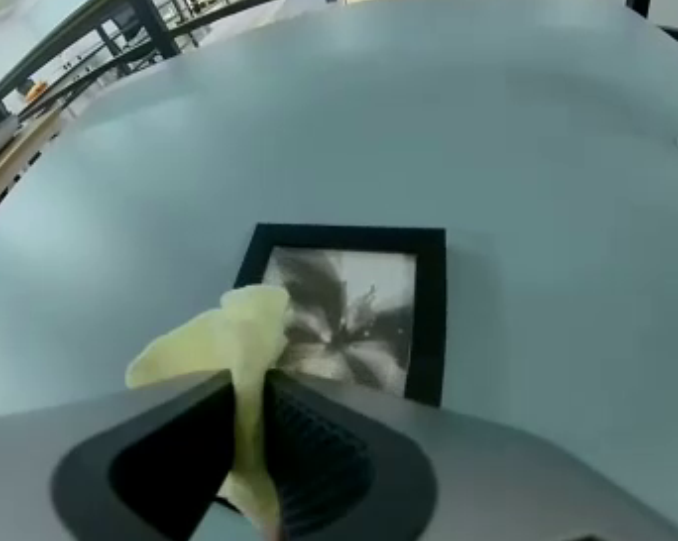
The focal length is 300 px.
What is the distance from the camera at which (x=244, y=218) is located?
0.207 metres

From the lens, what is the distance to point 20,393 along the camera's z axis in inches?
5.78

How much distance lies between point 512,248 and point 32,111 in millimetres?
1951

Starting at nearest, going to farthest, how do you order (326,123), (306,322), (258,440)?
(258,440) < (306,322) < (326,123)

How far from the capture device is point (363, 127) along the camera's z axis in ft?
0.788

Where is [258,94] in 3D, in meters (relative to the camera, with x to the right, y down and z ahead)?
(-0.089, -0.215, 0.311)

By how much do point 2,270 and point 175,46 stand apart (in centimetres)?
91.0

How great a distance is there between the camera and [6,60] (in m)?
2.232

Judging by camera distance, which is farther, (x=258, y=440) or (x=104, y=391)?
(x=104, y=391)

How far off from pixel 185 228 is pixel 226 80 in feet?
0.966

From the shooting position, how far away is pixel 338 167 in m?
0.220

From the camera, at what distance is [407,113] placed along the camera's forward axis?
0.787 ft

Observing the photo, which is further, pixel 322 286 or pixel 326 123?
pixel 326 123

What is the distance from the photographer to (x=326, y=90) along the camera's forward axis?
285mm

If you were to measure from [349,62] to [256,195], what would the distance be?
0.750 ft

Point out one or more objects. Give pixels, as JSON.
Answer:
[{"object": "cloth", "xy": [225, 339]}]

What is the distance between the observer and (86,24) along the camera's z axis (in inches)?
21.66

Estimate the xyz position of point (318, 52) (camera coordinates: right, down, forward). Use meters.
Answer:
(-0.013, -0.299, 0.346)
